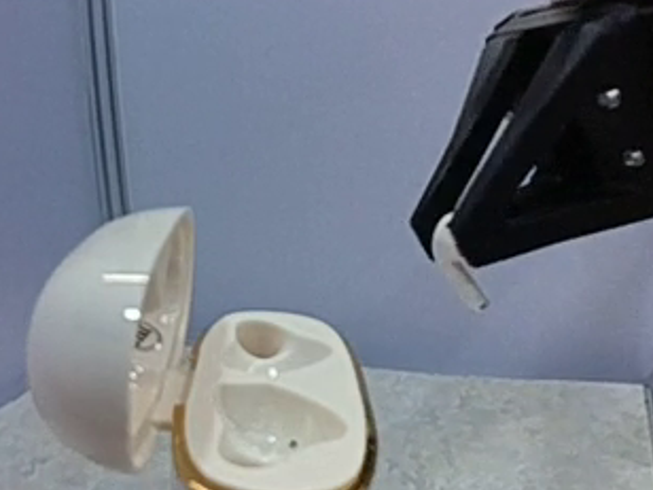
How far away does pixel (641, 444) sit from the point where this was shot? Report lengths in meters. 0.656
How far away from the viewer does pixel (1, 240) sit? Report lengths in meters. 0.791
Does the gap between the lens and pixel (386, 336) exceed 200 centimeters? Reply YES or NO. NO
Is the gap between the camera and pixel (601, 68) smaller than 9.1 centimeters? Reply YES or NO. NO
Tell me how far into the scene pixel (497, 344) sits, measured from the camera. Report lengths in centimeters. 87.8
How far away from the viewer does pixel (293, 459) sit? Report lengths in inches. 2.9
